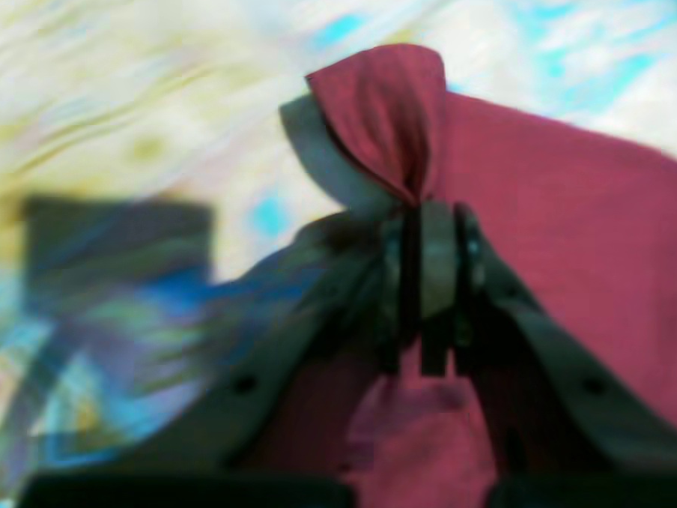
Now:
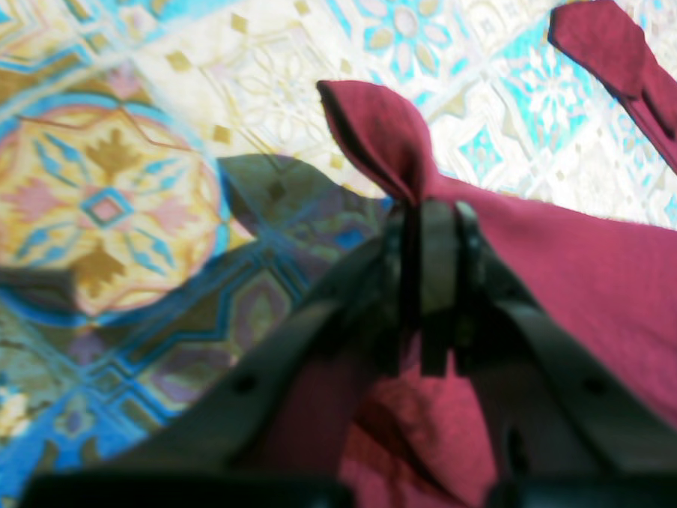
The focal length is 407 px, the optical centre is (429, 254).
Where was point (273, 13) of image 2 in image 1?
out of view
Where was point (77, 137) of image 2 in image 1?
out of view
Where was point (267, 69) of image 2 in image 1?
out of view
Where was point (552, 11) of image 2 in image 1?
out of view
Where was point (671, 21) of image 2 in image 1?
out of view
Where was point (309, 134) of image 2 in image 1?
[77, 94]
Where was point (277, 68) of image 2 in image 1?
out of view
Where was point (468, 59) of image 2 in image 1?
out of view
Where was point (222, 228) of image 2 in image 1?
out of view
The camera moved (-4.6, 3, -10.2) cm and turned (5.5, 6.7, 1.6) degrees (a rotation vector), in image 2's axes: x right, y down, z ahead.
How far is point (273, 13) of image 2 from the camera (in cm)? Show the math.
In image 1: out of view, so can't triangulate
Depth by eye ≈ 19.2 cm
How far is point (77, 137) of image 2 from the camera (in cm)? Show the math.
In image 1: out of view, so can't triangulate
Depth by eye ≈ 15.2 cm
